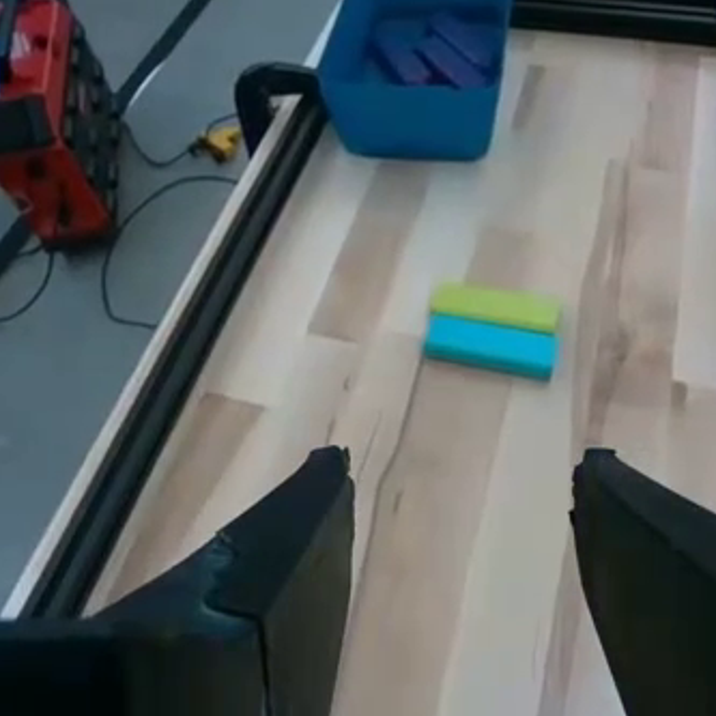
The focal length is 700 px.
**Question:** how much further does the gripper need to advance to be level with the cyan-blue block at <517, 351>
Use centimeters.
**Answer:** 28.2 centimeters

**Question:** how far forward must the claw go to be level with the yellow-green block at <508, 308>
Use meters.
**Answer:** 0.306 meters

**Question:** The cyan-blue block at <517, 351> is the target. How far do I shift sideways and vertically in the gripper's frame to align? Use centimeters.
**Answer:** Right 5.5 centimeters, then down 7.8 centimeters

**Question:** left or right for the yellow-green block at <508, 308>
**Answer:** Right

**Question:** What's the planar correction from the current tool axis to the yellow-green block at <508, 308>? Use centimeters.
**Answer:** Right 5.2 centimeters, then down 6.0 centimeters

